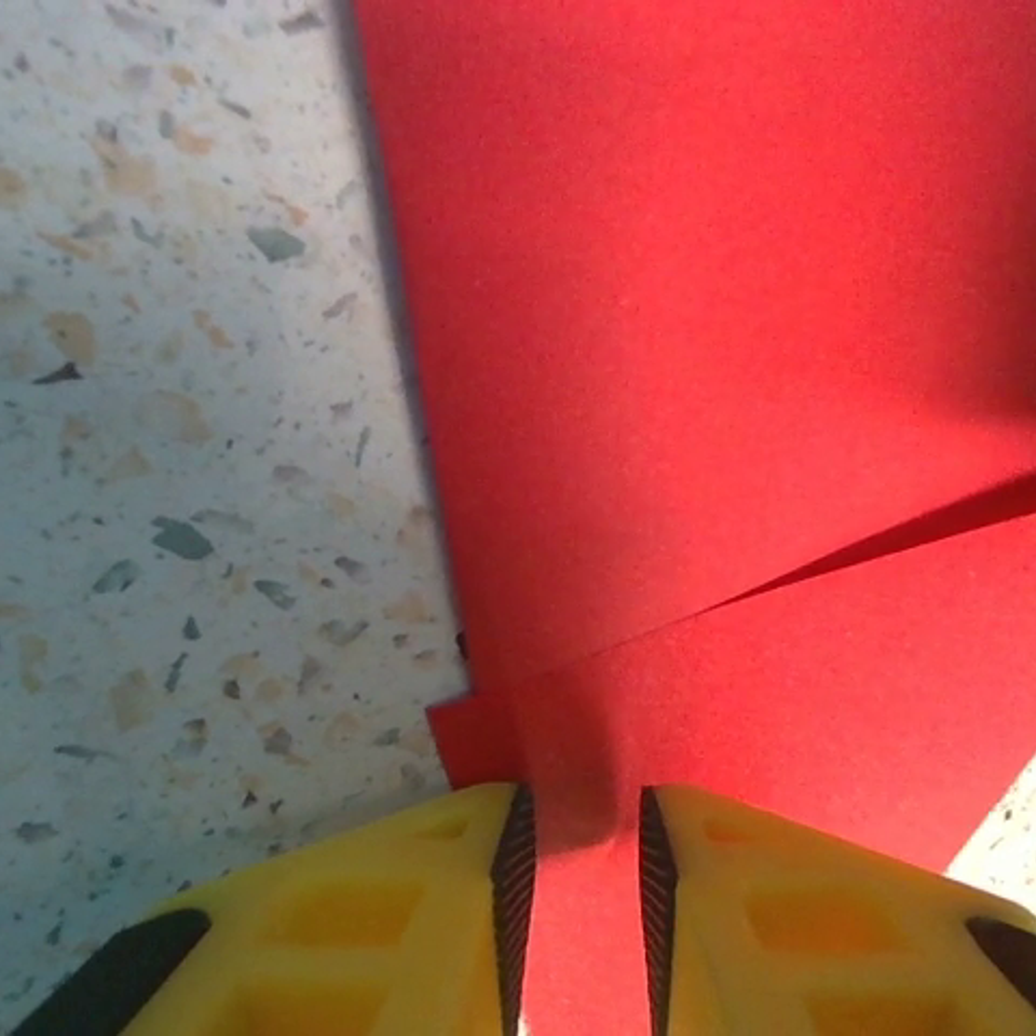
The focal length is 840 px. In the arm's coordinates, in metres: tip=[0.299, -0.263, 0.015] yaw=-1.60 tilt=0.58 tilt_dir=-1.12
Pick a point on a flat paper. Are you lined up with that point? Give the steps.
Flat paper: pixel (788, 324)
Going straight down, the gripper lands at: (575, 815)
Gap right in the picture ≈ 0.024 m
Gap up in the picture ≈ 0.054 m
Picture right, in the arm's axes = (cos(yaw), sin(yaw)) = (cos(-1.60), sin(-1.60)) = (-0.029, -1.000)
Picture up, in the arm's axes = (-sin(yaw), cos(yaw)) = (1.000, -0.029)
Move = gap right * picture right + gap up * picture up = 0.024 * (-0.029, -1.000) + 0.054 * (1.000, -0.029) = (0.053, -0.026) m
Target = tip + move = (0.299, -0.263) + (0.053, -0.026) = (0.352, -0.289) m
Distance to move = sqrt(0.053^2 + (-0.026)^2) = 0.059 m
Lined up (within 0.02 m)? 0.059 >= 0.02, so no
